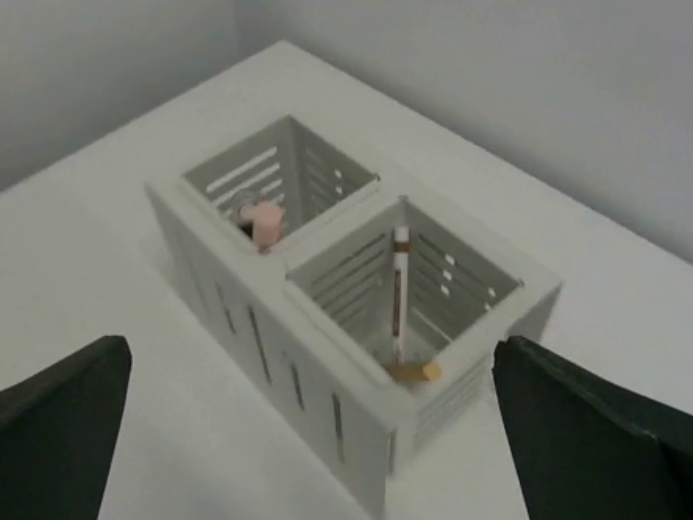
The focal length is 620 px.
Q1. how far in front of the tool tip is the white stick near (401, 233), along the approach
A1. 0.137 m

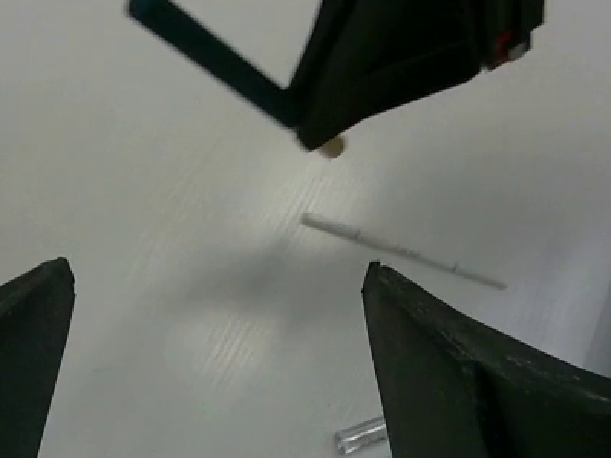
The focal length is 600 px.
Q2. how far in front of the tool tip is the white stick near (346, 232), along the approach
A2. 0.180 m

